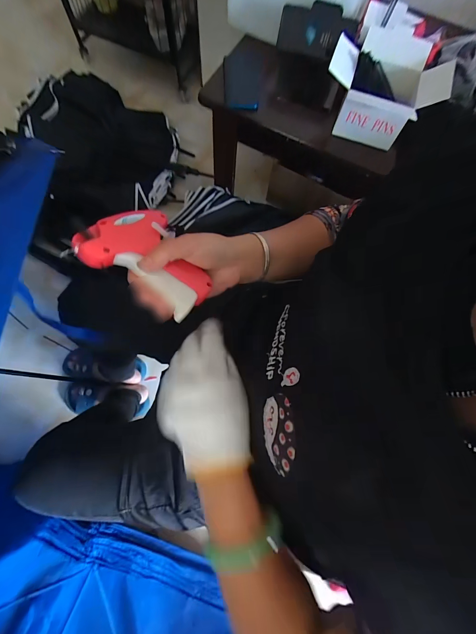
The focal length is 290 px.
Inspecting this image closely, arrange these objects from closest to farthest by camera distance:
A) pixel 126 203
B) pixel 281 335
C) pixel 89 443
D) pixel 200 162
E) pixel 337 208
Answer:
1. pixel 281 335
2. pixel 337 208
3. pixel 89 443
4. pixel 126 203
5. pixel 200 162

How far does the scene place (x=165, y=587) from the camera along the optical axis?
2.019 ft

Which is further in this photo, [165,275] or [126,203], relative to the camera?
[126,203]

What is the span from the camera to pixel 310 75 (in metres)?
0.68

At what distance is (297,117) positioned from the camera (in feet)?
2.37

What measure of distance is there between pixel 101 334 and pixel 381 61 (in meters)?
0.71

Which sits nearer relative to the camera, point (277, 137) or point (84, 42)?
point (277, 137)

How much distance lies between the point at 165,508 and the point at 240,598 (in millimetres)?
183

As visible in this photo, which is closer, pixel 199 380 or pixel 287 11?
pixel 199 380

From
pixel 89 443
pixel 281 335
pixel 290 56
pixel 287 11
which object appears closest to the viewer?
pixel 281 335

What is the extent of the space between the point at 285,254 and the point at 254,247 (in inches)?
1.67

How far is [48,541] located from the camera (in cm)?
58.2

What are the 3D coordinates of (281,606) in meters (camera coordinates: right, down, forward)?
(0.039, 0.263, 0.264)

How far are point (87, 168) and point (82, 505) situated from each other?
104.1 centimetres

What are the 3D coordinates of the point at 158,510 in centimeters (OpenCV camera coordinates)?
(-11.4, 27.9, 41.7)

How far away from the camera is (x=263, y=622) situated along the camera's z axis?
0.827 feet

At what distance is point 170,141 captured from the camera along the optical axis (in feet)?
3.67

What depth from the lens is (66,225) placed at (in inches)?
41.17

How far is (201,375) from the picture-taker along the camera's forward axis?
0.912 ft

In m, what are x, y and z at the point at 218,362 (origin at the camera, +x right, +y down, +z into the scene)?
(-0.019, 0.044, 0.284)

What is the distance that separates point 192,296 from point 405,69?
64.0 centimetres

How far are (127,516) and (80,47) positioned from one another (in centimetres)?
189.1

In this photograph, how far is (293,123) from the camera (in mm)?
730
